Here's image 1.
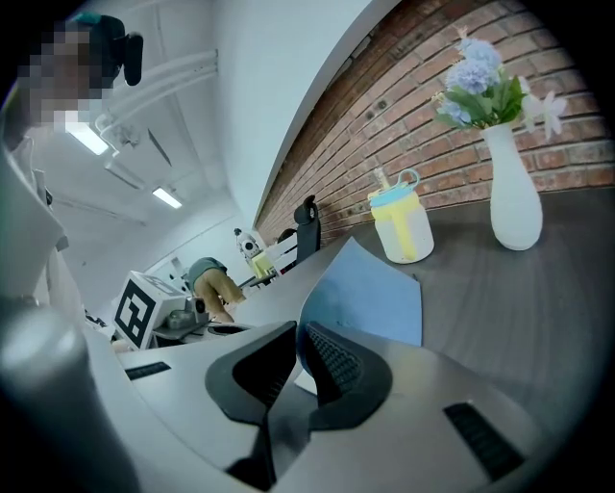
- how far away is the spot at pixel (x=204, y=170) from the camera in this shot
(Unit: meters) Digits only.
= 2.75
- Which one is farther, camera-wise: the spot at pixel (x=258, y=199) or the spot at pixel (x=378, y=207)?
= spot at pixel (x=258, y=199)
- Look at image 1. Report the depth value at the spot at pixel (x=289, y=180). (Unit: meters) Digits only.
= 1.24
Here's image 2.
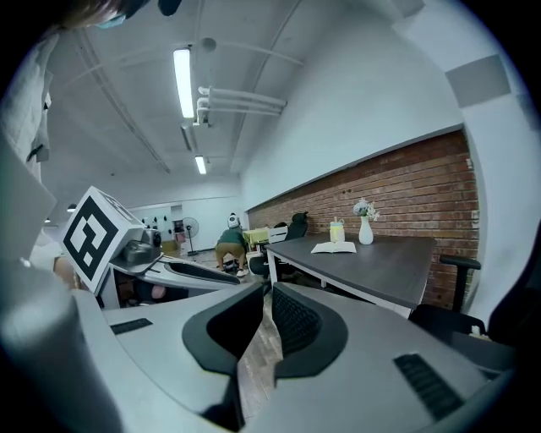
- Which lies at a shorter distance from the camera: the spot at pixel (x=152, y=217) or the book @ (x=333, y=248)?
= book @ (x=333, y=248)
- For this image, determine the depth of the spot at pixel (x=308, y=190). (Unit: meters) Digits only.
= 1.74
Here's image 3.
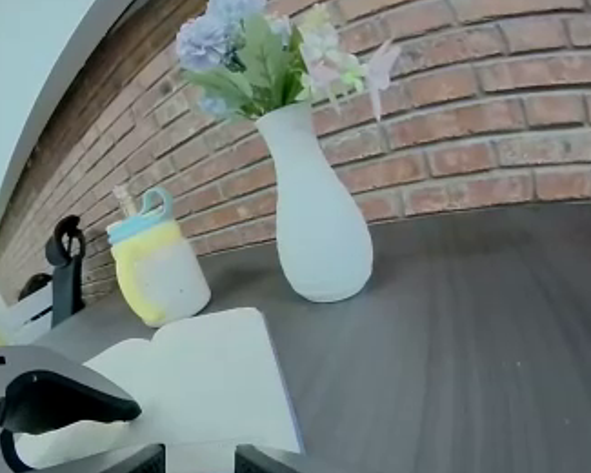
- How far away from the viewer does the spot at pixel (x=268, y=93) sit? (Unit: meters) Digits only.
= 0.25
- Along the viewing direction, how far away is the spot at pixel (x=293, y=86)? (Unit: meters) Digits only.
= 0.24
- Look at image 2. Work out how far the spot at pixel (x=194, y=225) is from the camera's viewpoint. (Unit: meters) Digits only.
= 4.46
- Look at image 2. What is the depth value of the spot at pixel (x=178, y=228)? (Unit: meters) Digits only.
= 4.45
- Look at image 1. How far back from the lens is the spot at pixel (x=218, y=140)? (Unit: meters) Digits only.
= 2.02
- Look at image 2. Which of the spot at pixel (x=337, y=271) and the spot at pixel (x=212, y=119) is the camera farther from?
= spot at pixel (x=212, y=119)
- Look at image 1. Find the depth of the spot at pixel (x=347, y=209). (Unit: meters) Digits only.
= 0.87
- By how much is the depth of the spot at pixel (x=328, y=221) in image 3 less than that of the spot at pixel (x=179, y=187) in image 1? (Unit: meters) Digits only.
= 2.35
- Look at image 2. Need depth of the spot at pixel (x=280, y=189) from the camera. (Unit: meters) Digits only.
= 2.23
